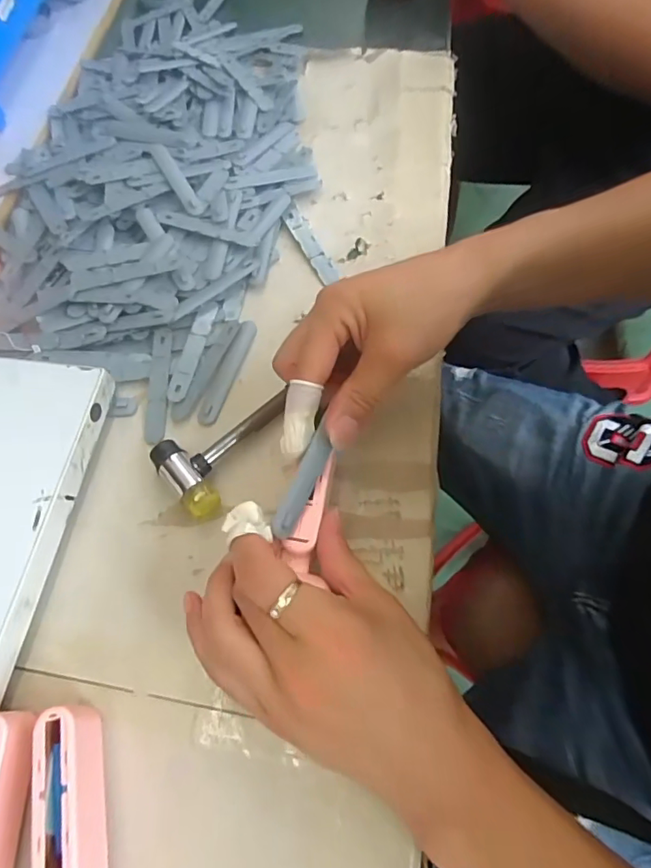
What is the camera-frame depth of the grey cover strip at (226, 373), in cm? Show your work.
Edges: (251, 322), (201, 425)
True size across the view: about 9.0 cm
Apparent size = sqrt((251 - 201)^2 + (425 - 322)^2) = 114 px
Focal length: about 500 px
Distance = focal length * true size / apparent size = 500 * 9.0 / 114 = 39.5 cm
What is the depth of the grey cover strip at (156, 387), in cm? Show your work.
Edges: (164, 328), (153, 445)
True size across the view: about 9.2 cm
Apparent size = sqrt((164 - 153)^2 + (445 - 328)^2) = 118 px
Distance = focal length * true size / apparent size = 500 * 9.2 / 118 = 39.0 cm
